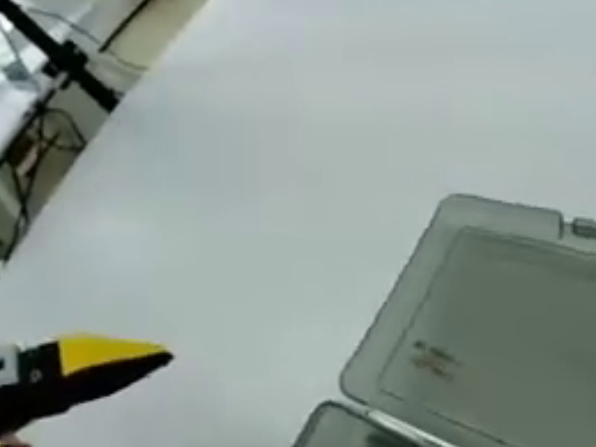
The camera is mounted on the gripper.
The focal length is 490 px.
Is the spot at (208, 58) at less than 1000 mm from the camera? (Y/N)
Y.
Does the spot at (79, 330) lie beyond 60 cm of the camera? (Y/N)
N.
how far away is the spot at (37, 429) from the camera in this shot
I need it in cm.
It's roughly 37.6 cm from the lens.
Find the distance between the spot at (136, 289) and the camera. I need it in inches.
Close to 16.1 in.
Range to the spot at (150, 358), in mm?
Looks like 193 mm.
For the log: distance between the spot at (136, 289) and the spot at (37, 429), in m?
Close to 0.169 m.
